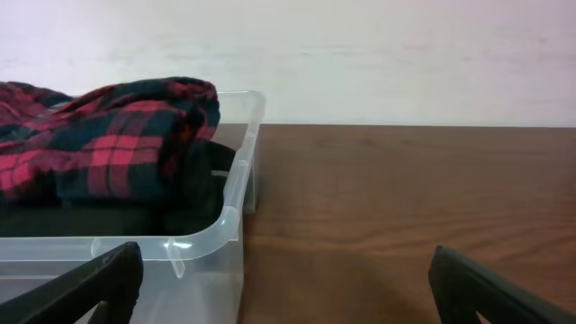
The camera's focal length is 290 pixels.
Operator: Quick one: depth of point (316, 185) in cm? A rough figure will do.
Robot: 43cm.
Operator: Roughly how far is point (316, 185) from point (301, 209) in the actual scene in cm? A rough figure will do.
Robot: 6cm.
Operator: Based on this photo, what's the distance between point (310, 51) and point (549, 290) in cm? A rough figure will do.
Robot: 47cm.
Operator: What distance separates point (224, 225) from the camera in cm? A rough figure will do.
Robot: 17cm.
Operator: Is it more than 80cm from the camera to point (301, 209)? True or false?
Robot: False.
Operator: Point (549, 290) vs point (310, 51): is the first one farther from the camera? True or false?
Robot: False.
